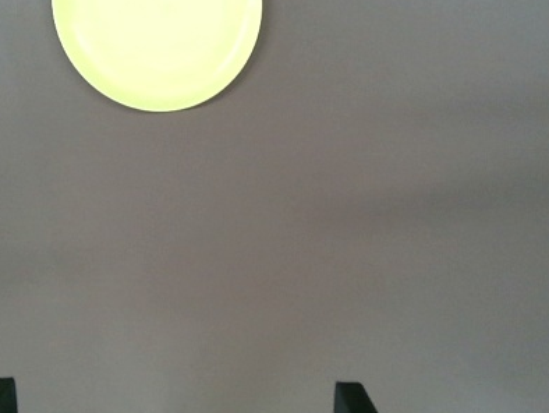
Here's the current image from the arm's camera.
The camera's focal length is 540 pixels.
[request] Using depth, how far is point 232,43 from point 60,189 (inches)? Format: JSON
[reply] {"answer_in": 8.7}
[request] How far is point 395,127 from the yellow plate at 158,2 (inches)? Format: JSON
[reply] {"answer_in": 9.9}
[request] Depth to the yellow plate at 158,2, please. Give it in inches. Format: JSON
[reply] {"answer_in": 18.6}
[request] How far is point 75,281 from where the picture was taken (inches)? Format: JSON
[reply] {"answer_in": 21.9}
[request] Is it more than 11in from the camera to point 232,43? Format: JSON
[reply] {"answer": true}
